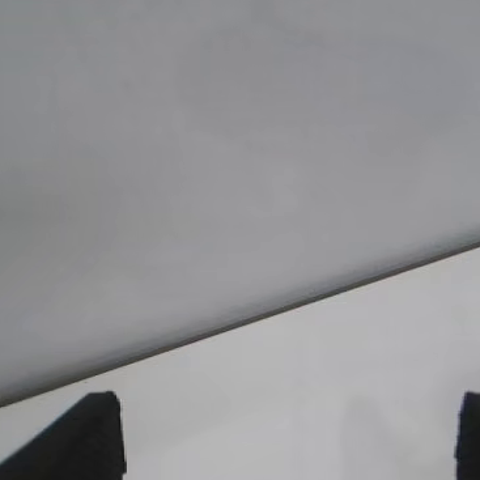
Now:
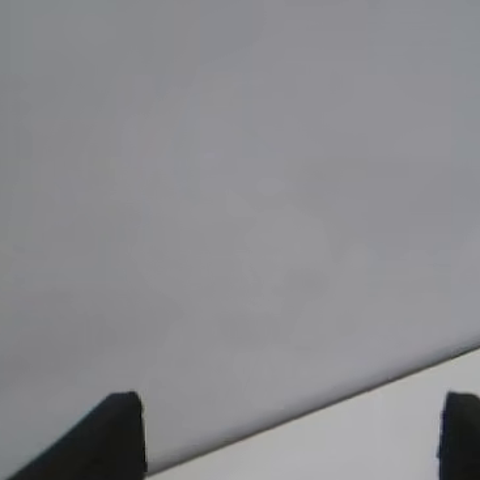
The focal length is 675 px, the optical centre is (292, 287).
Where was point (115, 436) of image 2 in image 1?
on the gripper
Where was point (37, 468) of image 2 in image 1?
on the gripper
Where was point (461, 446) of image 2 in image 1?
on the gripper
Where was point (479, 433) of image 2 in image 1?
on the gripper
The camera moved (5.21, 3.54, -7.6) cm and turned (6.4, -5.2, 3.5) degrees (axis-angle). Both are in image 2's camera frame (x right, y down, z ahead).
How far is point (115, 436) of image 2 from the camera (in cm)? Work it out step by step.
Same point in image 1: it moves with the camera, so can't triangulate
Estimated depth ≈ 10.5 cm
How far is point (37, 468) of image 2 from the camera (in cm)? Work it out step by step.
Same point in image 1: it moves with the camera, so can't triangulate
Estimated depth ≈ 9.2 cm
